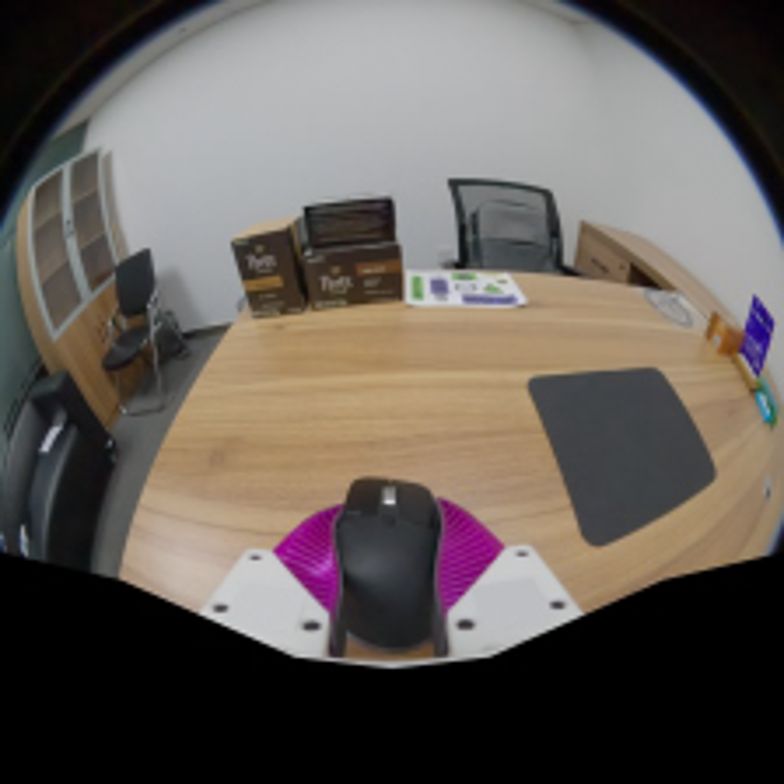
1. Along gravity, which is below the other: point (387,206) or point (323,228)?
point (323,228)
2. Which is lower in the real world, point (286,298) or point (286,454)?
point (286,454)
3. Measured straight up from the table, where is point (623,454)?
0.0 cm
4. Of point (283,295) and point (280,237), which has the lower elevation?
point (283,295)
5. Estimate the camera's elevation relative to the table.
23.4 cm
